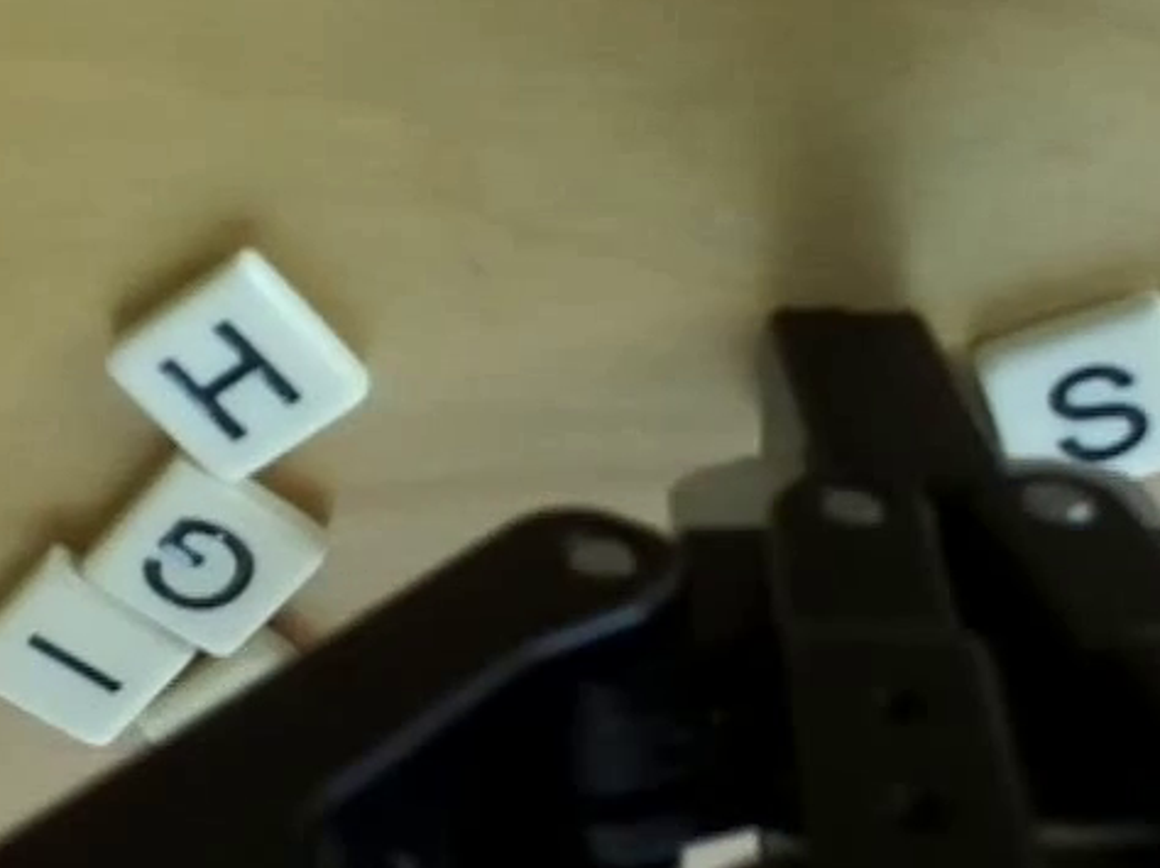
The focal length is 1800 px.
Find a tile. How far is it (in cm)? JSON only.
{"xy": [231, 365], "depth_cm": 17.0}
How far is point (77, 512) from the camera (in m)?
0.18
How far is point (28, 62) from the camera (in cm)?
16.0
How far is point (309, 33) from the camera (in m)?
0.16
